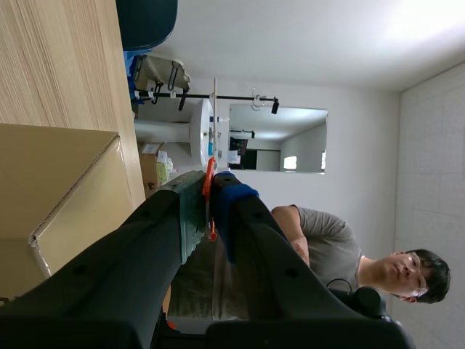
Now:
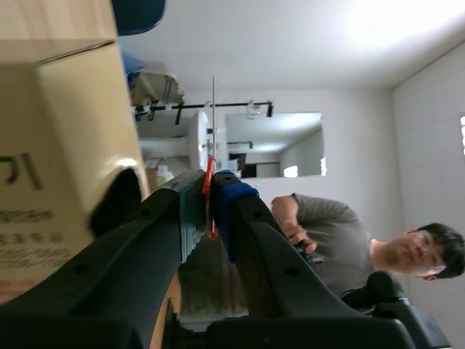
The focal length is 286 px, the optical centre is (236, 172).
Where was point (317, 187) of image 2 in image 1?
[314, 185]
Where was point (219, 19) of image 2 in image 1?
[232, 10]
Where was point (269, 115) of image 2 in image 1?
[274, 112]
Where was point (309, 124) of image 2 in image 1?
[313, 117]
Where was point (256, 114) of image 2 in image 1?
[260, 106]
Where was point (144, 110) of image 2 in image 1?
[148, 96]
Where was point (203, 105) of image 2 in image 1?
[208, 96]
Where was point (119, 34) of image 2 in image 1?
[127, 49]
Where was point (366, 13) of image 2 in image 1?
[384, 17]
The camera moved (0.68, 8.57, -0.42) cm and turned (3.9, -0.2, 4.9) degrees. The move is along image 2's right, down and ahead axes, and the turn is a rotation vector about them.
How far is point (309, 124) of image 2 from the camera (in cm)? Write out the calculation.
In image 1: (313, 117)
Lens distortion: small
Corrected for the turn = (313, 117) rotated by (-3.9, 0.2, -4.9) degrees = (309, 131)
Disparity in y = 131 - 124 = 7 px, too small to triangulate
Estimated depth ≈ 261.4 cm
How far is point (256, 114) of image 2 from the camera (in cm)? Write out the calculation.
In image 1: (260, 106)
Lens distortion: small
Corrected for the turn = (260, 106) rotated by (-3.9, 0.2, -4.9) degrees = (256, 124)
Disparity in y = 124 - 114 = 10 px
Pixels from centre = 124 - 172 = -48 px
Depth = (focal length · move down - pixels from centre · move ahead) / disparity = (286 · 8.57 - (-48) · (-0.42)) / 10 = (2451.02 - 20.16) / 10 = 2430.86 / 10 = 243.1 cm
